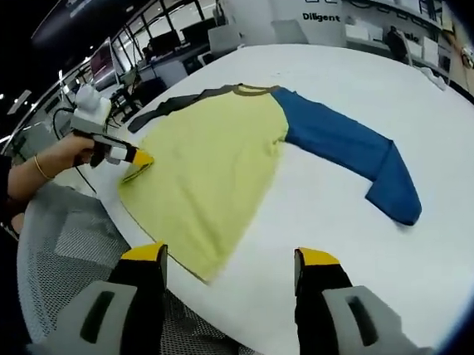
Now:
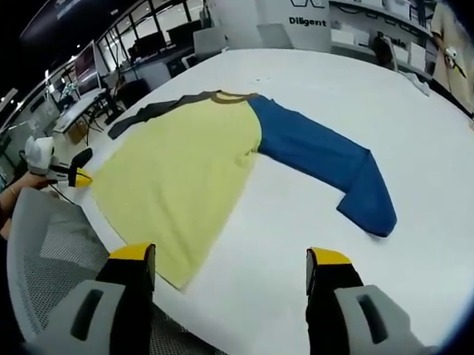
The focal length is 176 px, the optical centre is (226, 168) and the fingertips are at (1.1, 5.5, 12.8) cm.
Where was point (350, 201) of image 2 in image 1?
[377, 189]
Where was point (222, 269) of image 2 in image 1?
[249, 262]
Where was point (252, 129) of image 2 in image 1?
[278, 120]
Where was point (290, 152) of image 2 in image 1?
[317, 141]
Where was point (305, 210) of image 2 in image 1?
[335, 198]
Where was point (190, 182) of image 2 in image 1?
[217, 172]
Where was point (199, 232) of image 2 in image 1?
[227, 223]
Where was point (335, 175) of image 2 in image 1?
[362, 164]
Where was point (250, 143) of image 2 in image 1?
[277, 133]
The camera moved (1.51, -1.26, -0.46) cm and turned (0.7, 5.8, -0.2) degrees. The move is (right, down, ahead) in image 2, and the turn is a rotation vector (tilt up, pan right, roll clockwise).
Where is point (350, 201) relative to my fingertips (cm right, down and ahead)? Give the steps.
Same point in image 1: (377, 189)
Lens distortion: large, but it mostly cancels out here
Without the rotation = (377, 189) rotated by (-0.7, -5.8, 0.2) degrees = (349, 190)
Parallax in y = 190 - 201 = -11 px
Pixels from centre = 190 - 168 = 22 px
Depth = (focal length * move down - pixels from centre * move ahead) / parallax = (176 * (-1.26) - 22 * (-0.46)) / (-11) = (-221.76 - (-10.12)) / (-11) = -211.64 / (-11) = 19.2 cm
Right of the camera ~ 16.7 cm
Down from the camera ~ 4.4 cm
Offset = (right, down, depth) - fingertips = (16.7, 4.4, 19.2) - (1.1, 5.5, 12.8) = (15.6, -1.1, 6.4) cm
Between the fingers? no
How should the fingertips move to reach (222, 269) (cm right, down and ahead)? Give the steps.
Same point in image 1: (249, 262)
Lens distortion: too large to triangulate
Depth ~ 17.7 cm
Right of the camera ~ -0.5 cm
Down from the camera ~ 11.6 cm
Offset = (right, down, depth) - fingertips = (-0.5, 11.6, 17.7) - (1.1, 5.5, 12.8) = (-1.6, 6.1, 4.9) cm
Between the fingers? no
